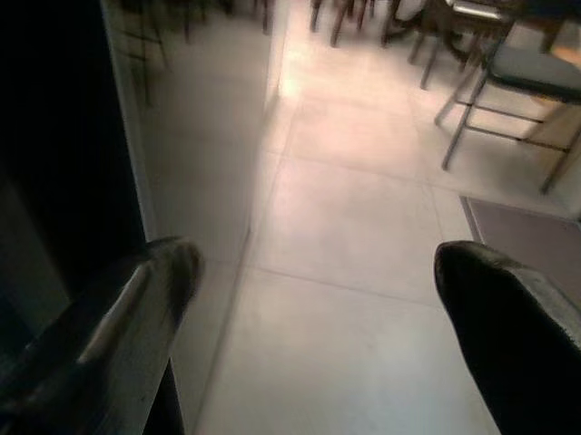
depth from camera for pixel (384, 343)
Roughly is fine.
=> Pixel (384, 343) sits about 35 inches away.
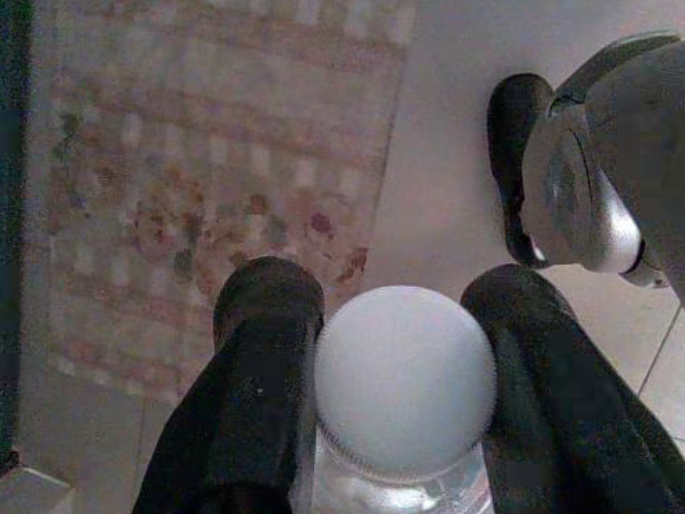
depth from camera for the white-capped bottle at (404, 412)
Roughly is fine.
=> The white-capped bottle at (404, 412) sits about 3 inches away.
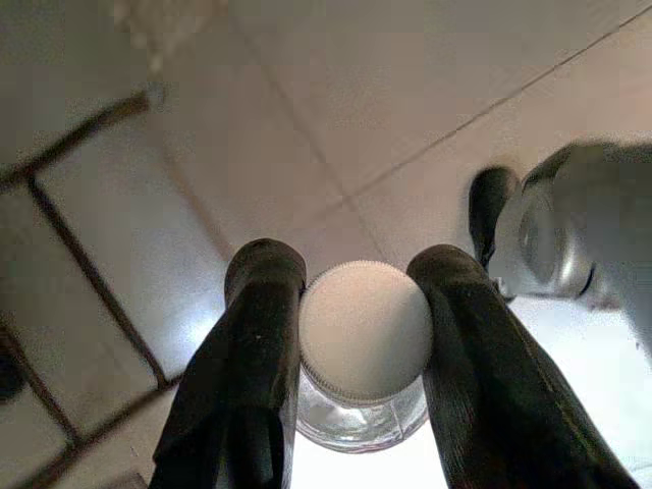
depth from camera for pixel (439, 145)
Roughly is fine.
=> Pixel (439, 145) sits about 23 inches away.
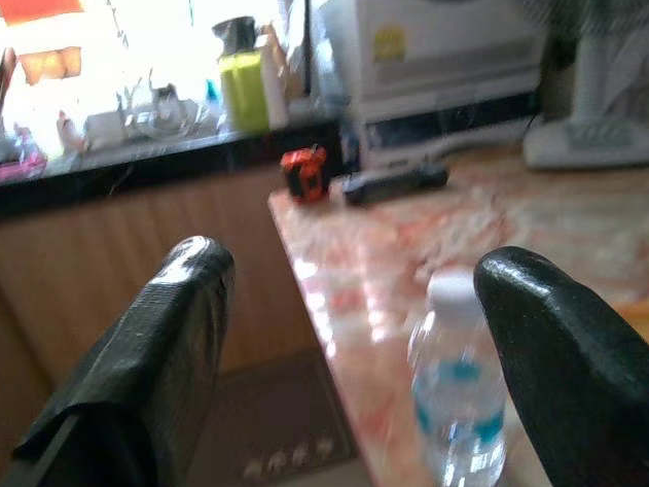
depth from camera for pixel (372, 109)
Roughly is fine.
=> Pixel (372, 109) sits about 43 inches away.
